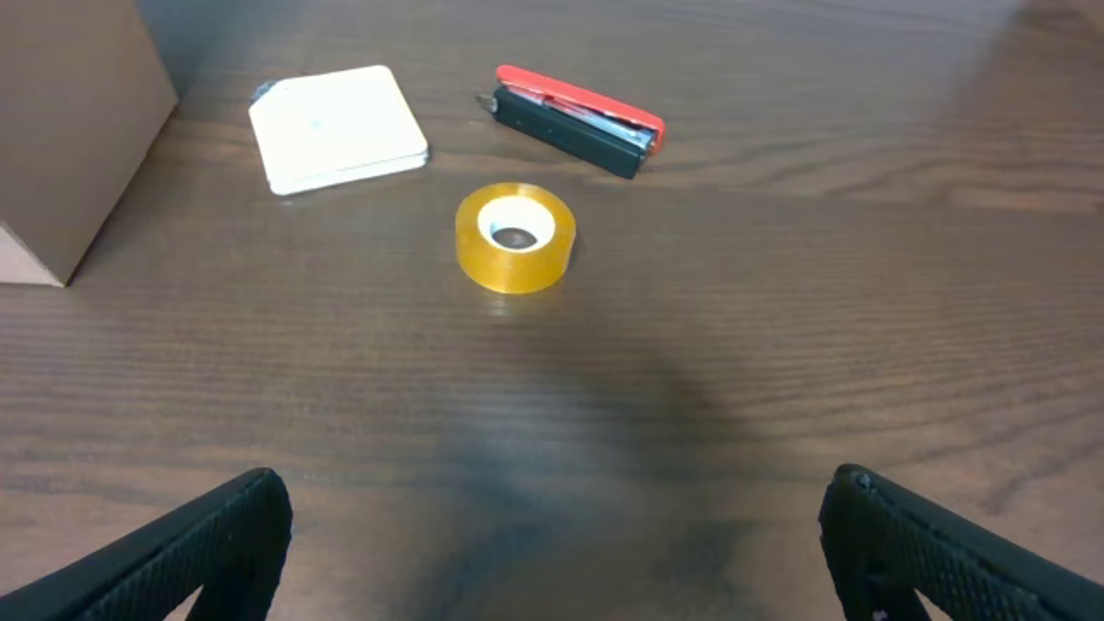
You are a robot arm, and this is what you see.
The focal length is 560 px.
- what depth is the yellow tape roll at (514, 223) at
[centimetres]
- 27.0 cm
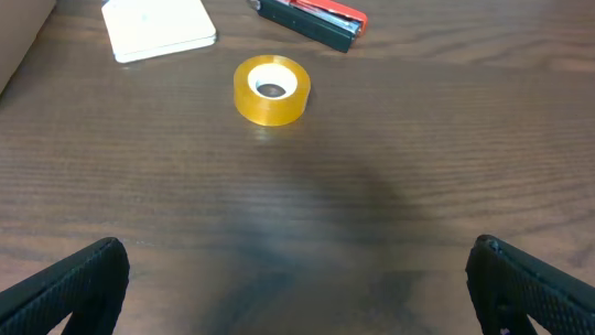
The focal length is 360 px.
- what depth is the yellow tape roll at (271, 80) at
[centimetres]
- 27.0 cm
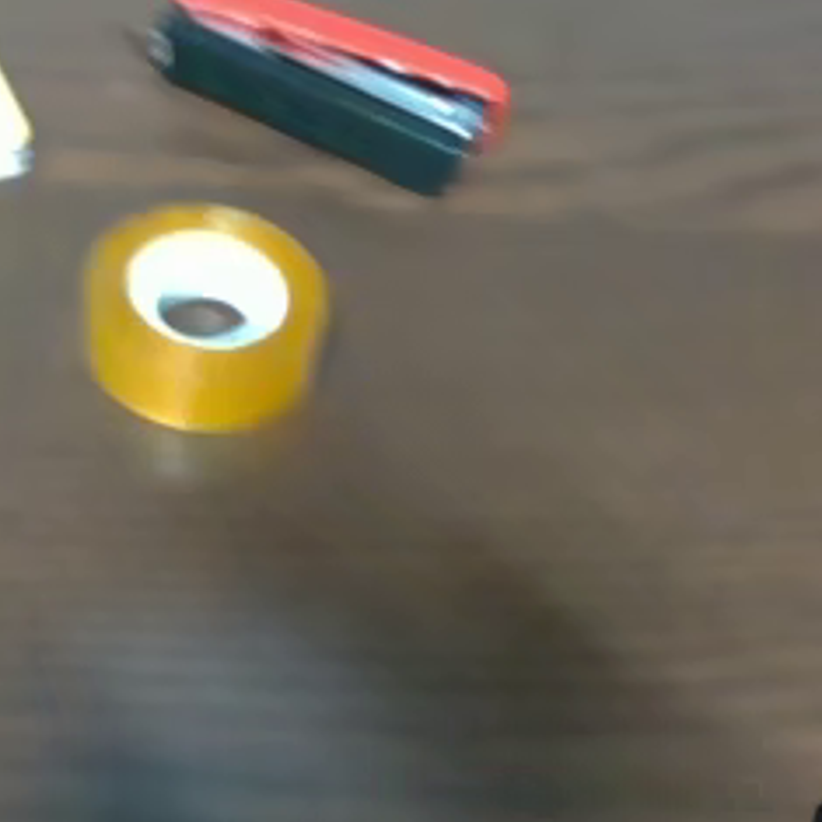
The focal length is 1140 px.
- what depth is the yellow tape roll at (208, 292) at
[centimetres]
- 27.3 cm
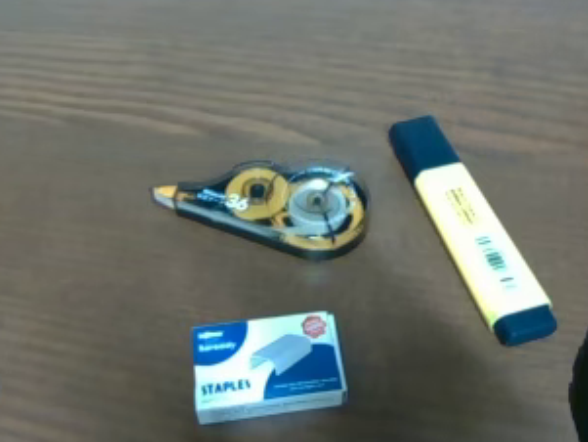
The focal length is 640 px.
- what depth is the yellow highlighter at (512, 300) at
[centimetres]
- 23.9 cm
